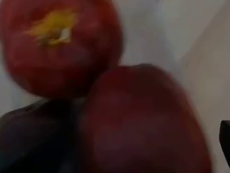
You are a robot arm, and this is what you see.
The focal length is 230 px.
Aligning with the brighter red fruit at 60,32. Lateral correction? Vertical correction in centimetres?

4.6 centimetres left; 4.2 centimetres up

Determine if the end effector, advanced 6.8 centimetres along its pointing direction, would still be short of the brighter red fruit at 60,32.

No

